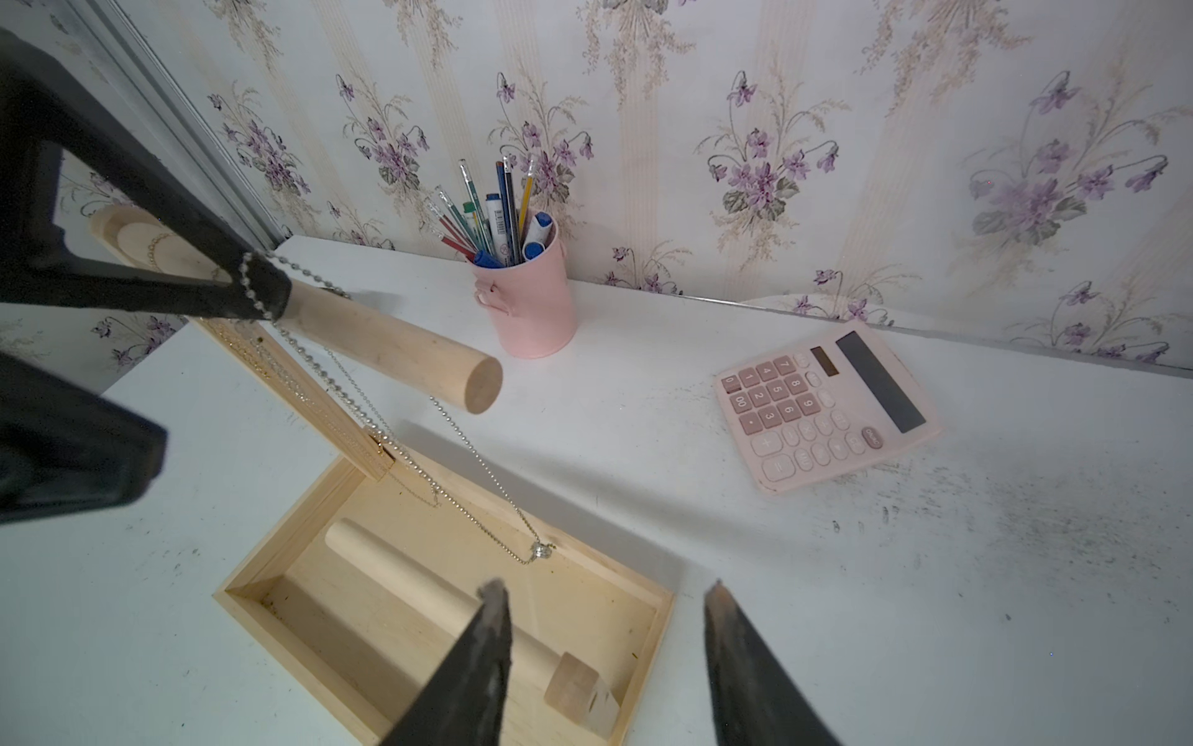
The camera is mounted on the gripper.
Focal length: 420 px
Width across the pink calculator, please. Measure in inches. Reply in plain English.
Answer:
My estimate is 5.9 inches.
